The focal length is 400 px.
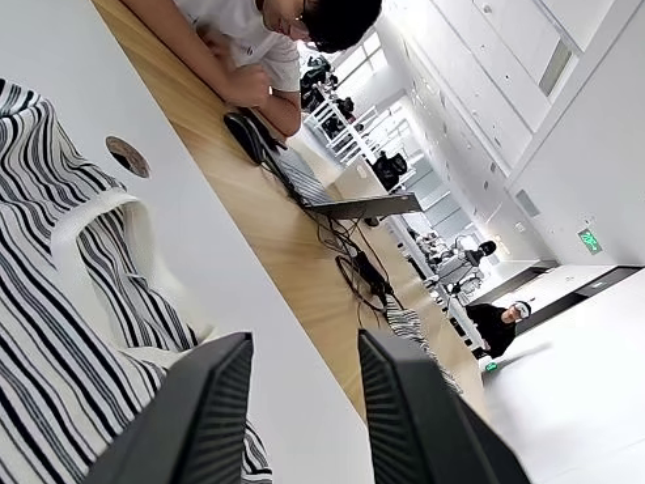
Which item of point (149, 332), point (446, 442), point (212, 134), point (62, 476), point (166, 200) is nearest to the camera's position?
point (446, 442)

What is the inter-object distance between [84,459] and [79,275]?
0.329ft

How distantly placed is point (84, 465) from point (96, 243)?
0.14m

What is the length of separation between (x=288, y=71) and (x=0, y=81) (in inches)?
27.76

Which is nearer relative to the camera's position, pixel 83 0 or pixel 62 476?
pixel 62 476

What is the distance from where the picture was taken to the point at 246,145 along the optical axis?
2.396ft

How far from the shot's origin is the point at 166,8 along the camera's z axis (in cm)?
68.5

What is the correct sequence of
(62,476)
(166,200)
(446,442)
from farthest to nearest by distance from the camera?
(166,200) → (62,476) → (446,442)

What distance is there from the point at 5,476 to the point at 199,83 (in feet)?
2.36

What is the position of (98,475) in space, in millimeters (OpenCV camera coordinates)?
(-32, 33, 53)

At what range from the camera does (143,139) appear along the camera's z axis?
0.42 m

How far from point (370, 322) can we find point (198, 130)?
0.41m

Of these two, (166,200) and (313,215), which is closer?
(166,200)

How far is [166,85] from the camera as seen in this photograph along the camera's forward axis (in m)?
0.59

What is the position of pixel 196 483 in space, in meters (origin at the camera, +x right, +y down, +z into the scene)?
(-0.019, 0.037, 0.057)

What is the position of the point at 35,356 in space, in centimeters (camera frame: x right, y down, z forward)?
(-13.1, 5.2, 17.6)

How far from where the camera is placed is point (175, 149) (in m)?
0.47

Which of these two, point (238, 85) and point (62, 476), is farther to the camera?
point (238, 85)

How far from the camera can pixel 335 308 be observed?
603mm

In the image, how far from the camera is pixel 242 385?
0.283 feet

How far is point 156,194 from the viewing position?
372 mm

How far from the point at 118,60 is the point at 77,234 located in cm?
32.7

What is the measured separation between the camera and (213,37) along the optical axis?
817 millimetres
